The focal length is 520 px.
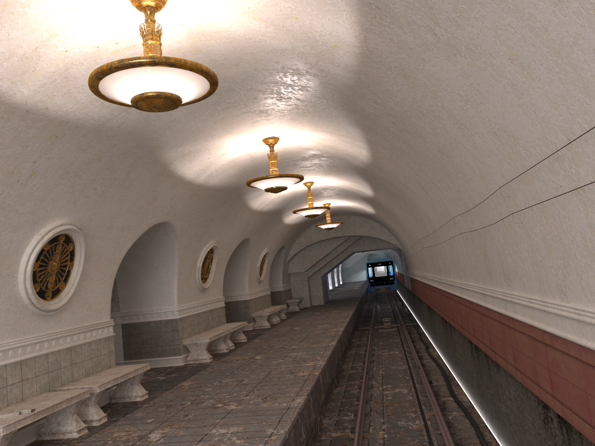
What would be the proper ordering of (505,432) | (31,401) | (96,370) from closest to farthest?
(31,401), (505,432), (96,370)

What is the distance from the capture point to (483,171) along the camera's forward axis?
15.0ft

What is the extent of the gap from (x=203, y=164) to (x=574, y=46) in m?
7.31

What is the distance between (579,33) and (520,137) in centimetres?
126

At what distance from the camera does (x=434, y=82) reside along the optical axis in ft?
13.4

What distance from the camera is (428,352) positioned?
14.5 m

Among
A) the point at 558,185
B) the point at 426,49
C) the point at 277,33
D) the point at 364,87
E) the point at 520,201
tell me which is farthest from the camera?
the point at 364,87

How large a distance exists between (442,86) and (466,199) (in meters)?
2.11

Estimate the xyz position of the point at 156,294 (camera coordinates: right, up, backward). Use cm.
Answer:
(-302, -152, -1099)

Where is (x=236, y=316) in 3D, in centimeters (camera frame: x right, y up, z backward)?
(-198, -304, -1680)

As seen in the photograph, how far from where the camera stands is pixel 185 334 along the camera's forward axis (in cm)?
1114

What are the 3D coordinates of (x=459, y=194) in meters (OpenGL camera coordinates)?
(1.89, 0.34, -6.02)

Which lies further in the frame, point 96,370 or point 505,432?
point 96,370

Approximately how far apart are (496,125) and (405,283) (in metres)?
25.0

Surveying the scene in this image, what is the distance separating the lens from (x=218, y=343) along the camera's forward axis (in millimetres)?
12104

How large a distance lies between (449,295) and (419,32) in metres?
7.48

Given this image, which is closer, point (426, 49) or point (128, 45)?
point (426, 49)

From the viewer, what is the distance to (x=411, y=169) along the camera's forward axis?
299 inches

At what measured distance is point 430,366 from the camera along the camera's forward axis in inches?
508

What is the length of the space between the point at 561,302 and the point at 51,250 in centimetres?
629

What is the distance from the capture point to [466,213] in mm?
6235

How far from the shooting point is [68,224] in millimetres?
6663

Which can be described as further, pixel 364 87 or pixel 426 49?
pixel 364 87
